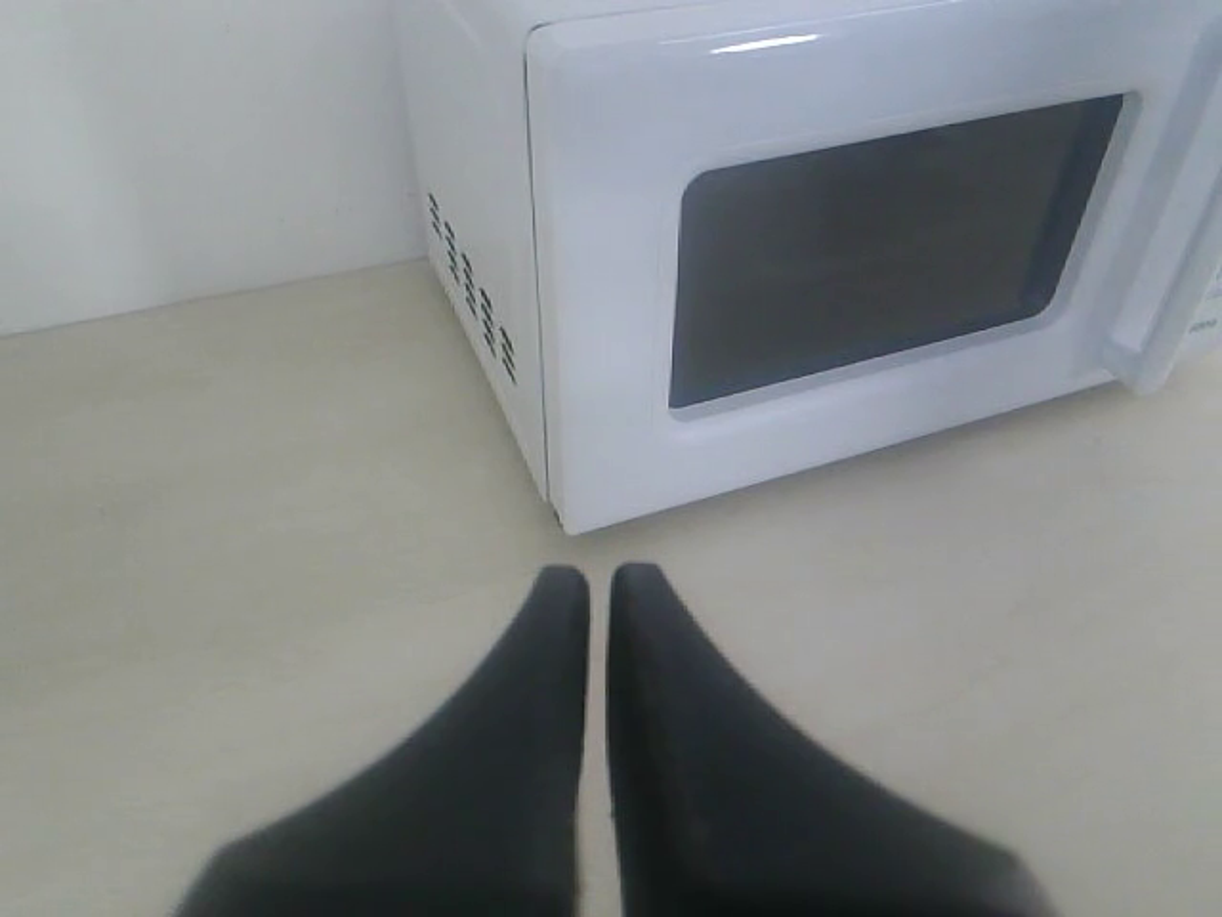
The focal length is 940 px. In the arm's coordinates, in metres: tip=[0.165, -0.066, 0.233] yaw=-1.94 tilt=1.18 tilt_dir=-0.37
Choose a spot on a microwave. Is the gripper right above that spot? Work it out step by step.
Microwave: at (575, 285)
Going straight down, the gripper lands: below the image
Offset right in the image: about -0.015 m
Offset up in the image: about 0.233 m
Image right, in the arm's axes = (cos(yaw), sin(yaw)) = (cos(-1.94), sin(-1.94)) = (-0.361, -0.933)
Image up, in the arm's axes = (-sin(yaw), cos(yaw)) = (0.933, -0.361)
Move = offset right * image right + offset up * image up = -0.015 * (-0.361, -0.933) + 0.233 * (0.933, -0.361) = (0.223, -0.070) m
Target = tip + move = (0.165, -0.066) + (0.223, -0.070) = (0.388, -0.136) m
Length of the move = sqrt(0.223^2 + (-0.070)^2) = 0.234 m
Lined up (within 0.02 m)? 0.234 >= 0.02, so no
